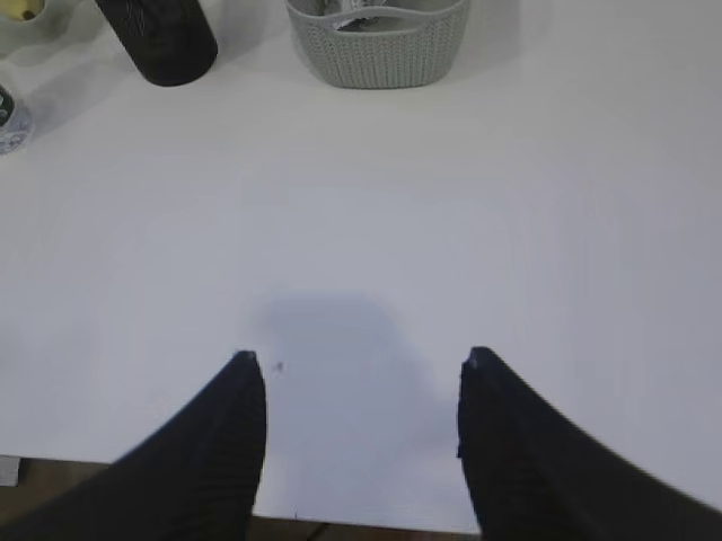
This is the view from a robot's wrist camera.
How far away from the viewer does the pen holder @ 159,38 sit, in m? -> It's roughly 0.480 m from the lens.
What's the spatial distance between the pen holder @ 159,38 and the spot at 272,244, in m? -> About 0.208 m apart.
Check if the spot at 317,239 is closer to camera than the spot at 597,390. -> No
Estimate the distance that separates the spot at 317,239 and the spot at 333,355. Measure in m. -> Just about 0.095 m.
What distance is the spot at 191,81 from the camera at, in m? -> I'd say 0.526 m.
Estimate the real-world distance between the spot at 665,271 and the spot at 191,81. Measure in m. -> About 0.436 m, straight-line.
Does the spot at 197,378 sit beyond the 0.2 m mark from the camera? -> Yes
